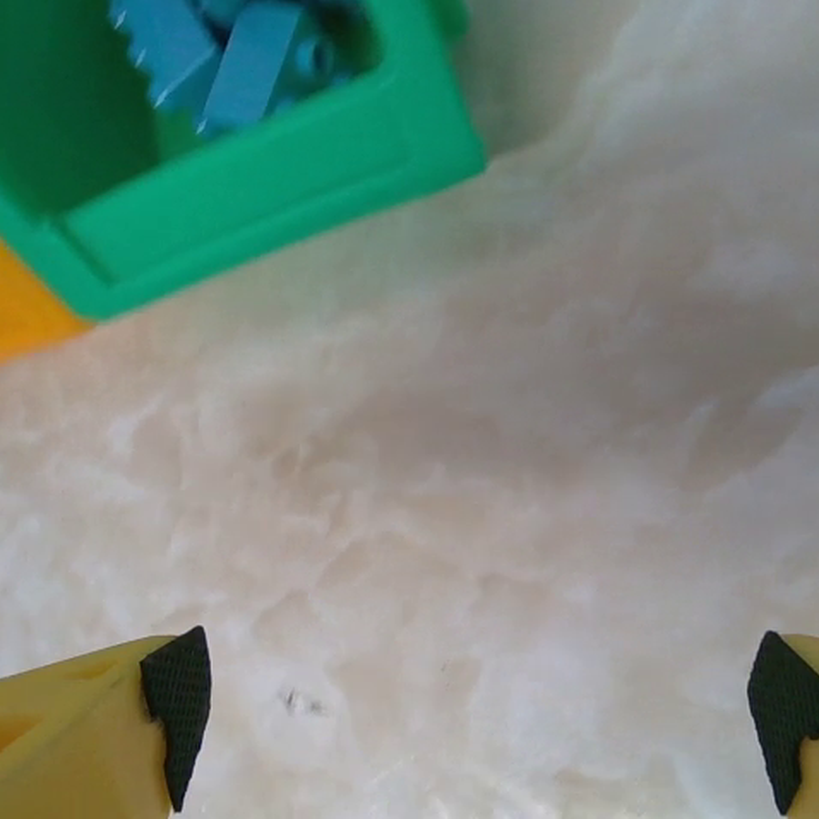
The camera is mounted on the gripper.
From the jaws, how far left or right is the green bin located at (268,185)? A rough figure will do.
5 centimeters left, approximately.
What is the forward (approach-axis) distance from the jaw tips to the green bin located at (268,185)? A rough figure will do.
Close to 10 centimeters.
